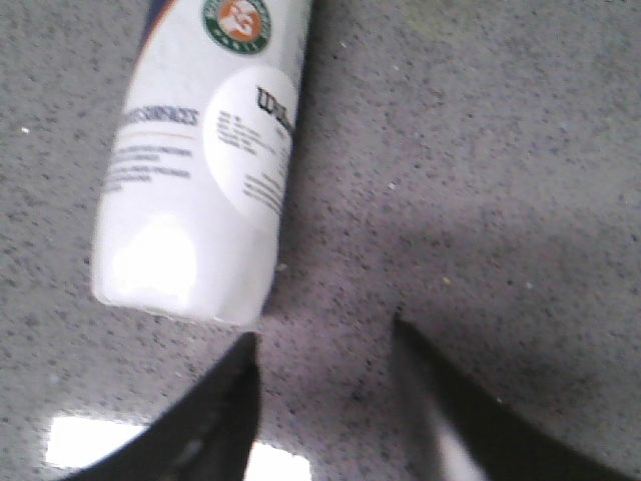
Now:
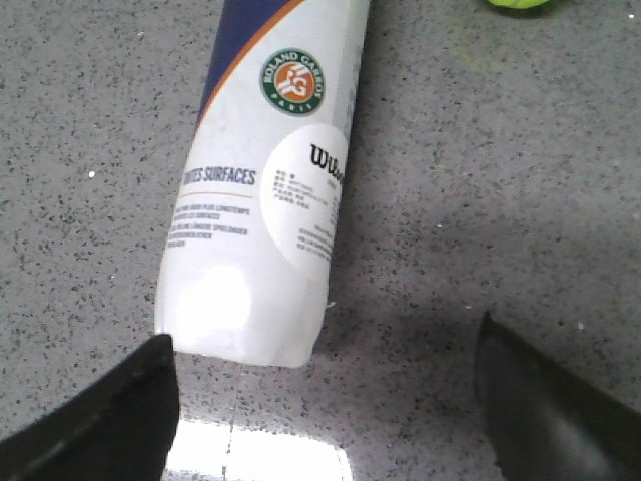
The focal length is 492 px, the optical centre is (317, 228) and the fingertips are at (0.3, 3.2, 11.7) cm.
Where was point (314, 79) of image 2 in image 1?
[260, 18]
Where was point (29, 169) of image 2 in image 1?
out of view
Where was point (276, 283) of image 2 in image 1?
[221, 230]
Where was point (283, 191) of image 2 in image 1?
[228, 134]
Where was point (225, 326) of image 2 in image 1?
[166, 276]
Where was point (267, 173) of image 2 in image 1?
[210, 113]
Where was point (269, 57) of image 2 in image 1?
out of view
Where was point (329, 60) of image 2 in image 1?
[275, 1]
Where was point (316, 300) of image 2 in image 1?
[265, 252]
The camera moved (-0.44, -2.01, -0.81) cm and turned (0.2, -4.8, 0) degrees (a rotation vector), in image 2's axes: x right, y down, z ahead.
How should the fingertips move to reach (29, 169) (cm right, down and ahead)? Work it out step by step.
In image 1: out of view, so can't triangulate
Depth by eye ~ 29.1 cm
Right of the camera ~ -16.8 cm
Down from the camera ~ -3.5 cm
Offset = (right, down, depth) - fingertips = (-16.8, -3.5, 29.1) - (0.3, 3.2, 11.7) = (-17.1, -6.7, 17.4) cm
Between the fingers? no
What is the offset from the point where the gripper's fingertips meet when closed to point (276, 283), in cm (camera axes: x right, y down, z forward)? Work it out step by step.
In image 1: (221, 230)
Lens distortion: small
With the camera's turn undone = (221, 230) rotated by (-0.2, 4.8, 0) degrees = (263, 232)
Disparity in y = 232 - 283 = -51 px
Pixels from centre = 232 - 228 = 4 px
Depth = (focal length * move down - pixels from centre * move ahead) / disparity = (492 * (-2.01) - 4 * (-0.81)) / (-51) = (-988.92 - (-3.24)) / (-51) = -985.68 / (-51) = 19.3 cm
Right of the camera = (x - centre x) * depth / focal length = (276 - 317) * 19.3 / 492 = -1.6 cm
Down from the camera = (y - centre y) * depth / focal length = (283 - 228) * 19.3 / 492 = 2.2 cm
Offset = (right, down, depth) - fingertips = (-1.6, 2.2, 19.3) - (0.3, 3.2, 11.7) = (-1.9, -1.0, 7.6) cm
Between the fingers? no
